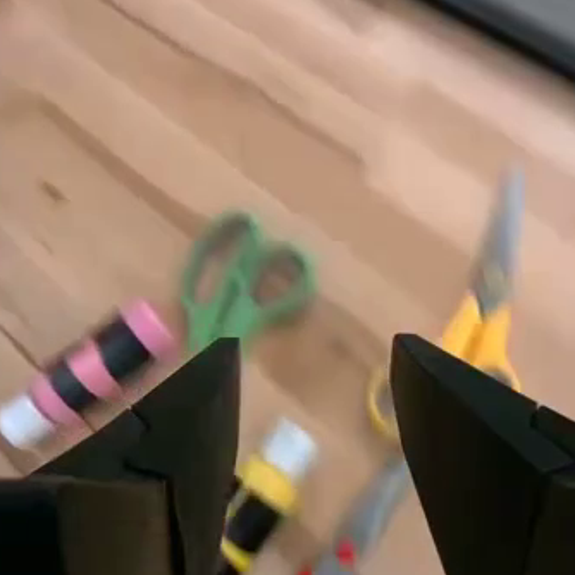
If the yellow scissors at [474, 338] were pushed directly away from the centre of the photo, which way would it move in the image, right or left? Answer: Right
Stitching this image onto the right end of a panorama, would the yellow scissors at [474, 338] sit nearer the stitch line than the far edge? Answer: No
